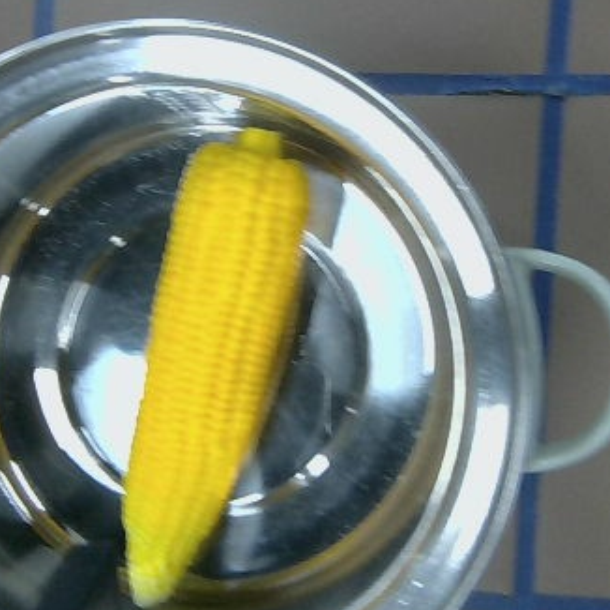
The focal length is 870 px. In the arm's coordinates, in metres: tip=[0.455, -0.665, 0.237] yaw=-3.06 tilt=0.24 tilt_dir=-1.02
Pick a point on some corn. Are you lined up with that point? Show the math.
Corn: pixel (217, 358)
Where the gripper would land: (398, 447)
Offset right in the image ~ -0.062 m
Offset up in the image ~ 0.035 m
Image right, in the arm's axes = (cos(yaw), sin(yaw)) = (cos(-3.06), sin(-3.06)) = (-0.997, -0.082)
Image up, in the arm's axes = (-sin(yaw), cos(yaw)) = (0.082, -0.997)
Move = offset right * image right + offset up * image up = -0.062 * (-0.997, -0.082) + 0.035 * (0.082, -0.997) = (0.065, -0.030) m
Goal = tip + move = (0.455, -0.665) + (0.065, -0.030) = (0.520, -0.695) m
Length of the move = sqrt(0.065**2 + (-0.030)**2) = 0.072 m
Lined up (within 0.02 m)? 0.072 >= 0.02, so no
